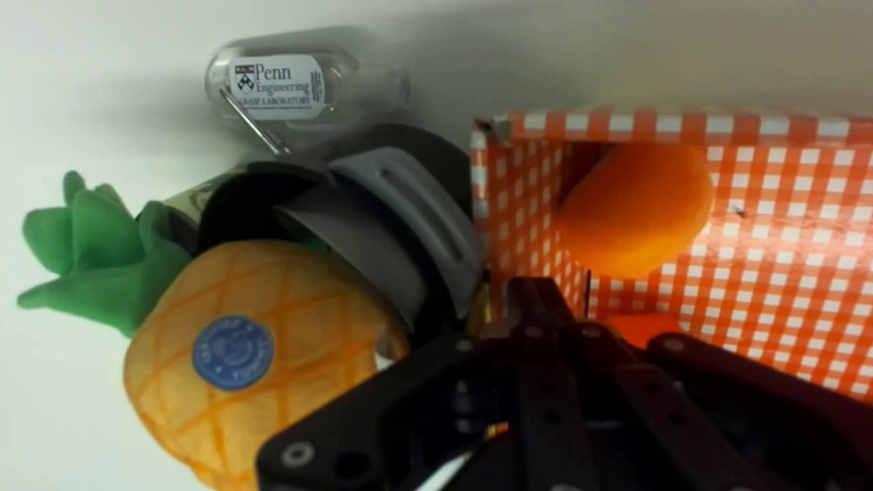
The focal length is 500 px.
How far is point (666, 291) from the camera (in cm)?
23.7
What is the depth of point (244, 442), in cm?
12.8
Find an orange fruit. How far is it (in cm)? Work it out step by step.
Location: (635, 210)
Opposite edges: (597, 164), (682, 249)
Apparent size = sqrt((682 - 597)**2 + (249 - 164)**2) = 120 px
Actual size ~ 4.5 cm
Depth = focal length * actual size / apparent size = 500 * 4.5 / 120 = 18.8 cm
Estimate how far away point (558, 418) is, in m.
0.089
